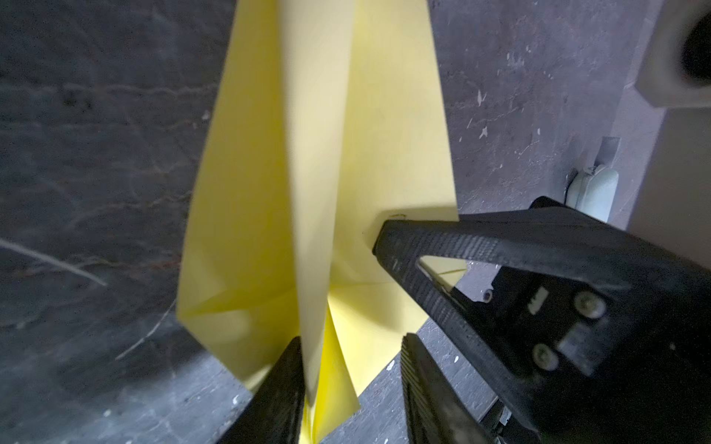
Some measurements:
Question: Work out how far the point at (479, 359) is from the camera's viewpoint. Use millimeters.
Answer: Its depth is about 87 mm.

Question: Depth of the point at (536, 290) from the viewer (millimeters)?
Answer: It's 91 mm away.

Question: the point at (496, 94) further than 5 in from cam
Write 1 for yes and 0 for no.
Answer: 1

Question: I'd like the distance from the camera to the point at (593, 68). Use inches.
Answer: Depth: 12.3 in.

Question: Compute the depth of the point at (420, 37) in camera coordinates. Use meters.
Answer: 0.069 m.

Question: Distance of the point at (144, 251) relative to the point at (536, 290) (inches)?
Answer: Best guess: 5.1 in.

